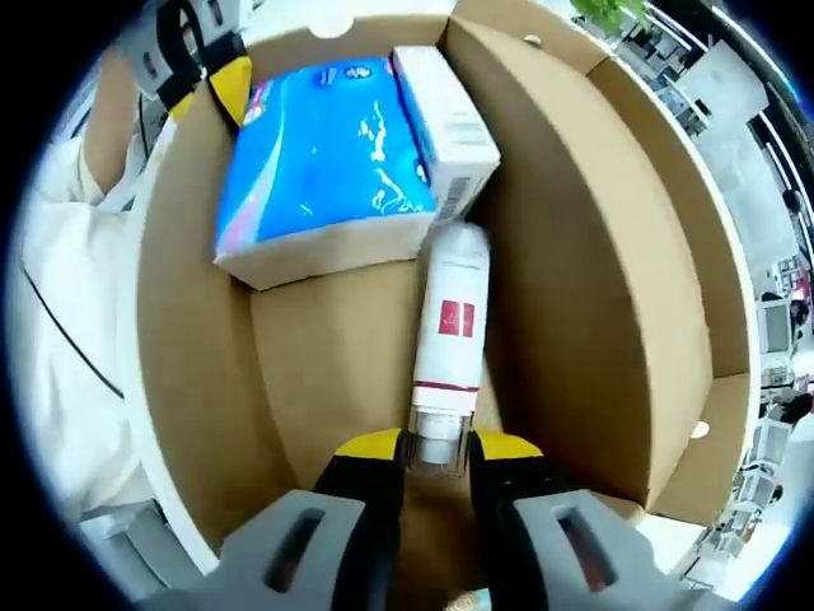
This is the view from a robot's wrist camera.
If the photo were read like a map with north at the top, which of the soft blue plastic tissue pack or the small bottle near (453, 315) would be further south?

the small bottle

From the camera's viewpoint, on which side of the soft blue plastic tissue pack is the small bottle near (453, 315) located: left or right?

right

If every pixel's y is replaced by the image height minus y, which side of the soft blue plastic tissue pack does the small bottle near (453, 315) land on, left or right?

right

